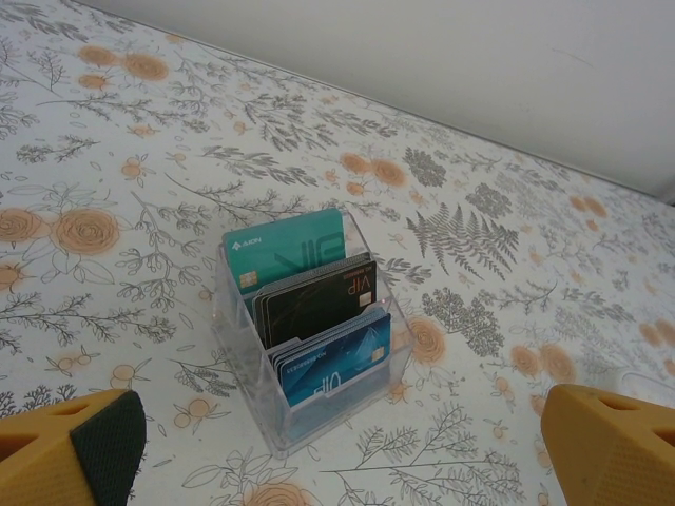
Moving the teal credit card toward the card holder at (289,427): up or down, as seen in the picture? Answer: down
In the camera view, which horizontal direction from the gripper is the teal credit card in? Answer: left
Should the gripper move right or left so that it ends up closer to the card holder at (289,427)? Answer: left
